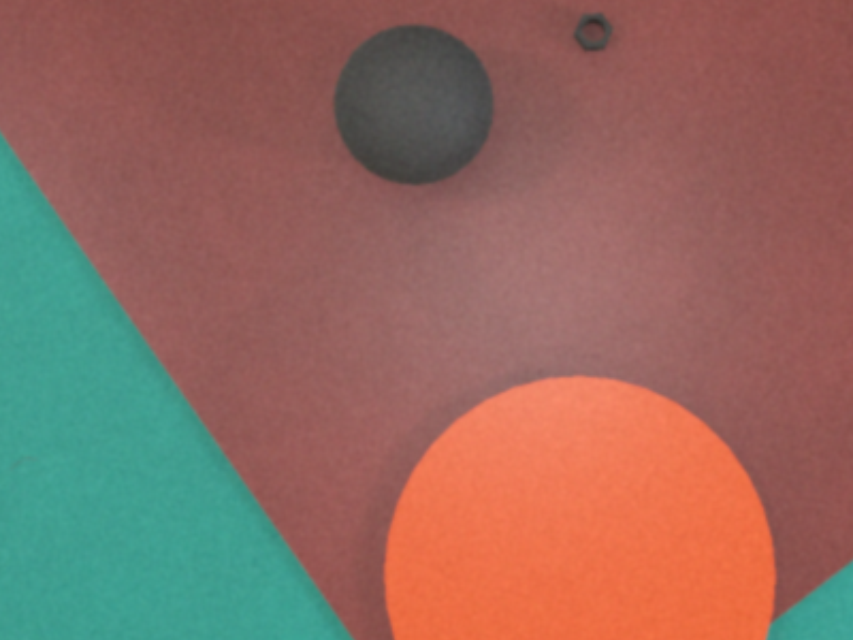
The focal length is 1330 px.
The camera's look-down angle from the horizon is 85 degrees.
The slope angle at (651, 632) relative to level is 0 degrees.
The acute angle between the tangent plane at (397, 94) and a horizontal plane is 10 degrees.
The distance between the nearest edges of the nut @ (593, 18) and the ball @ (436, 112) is 32 mm.
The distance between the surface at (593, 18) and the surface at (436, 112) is 66 mm.
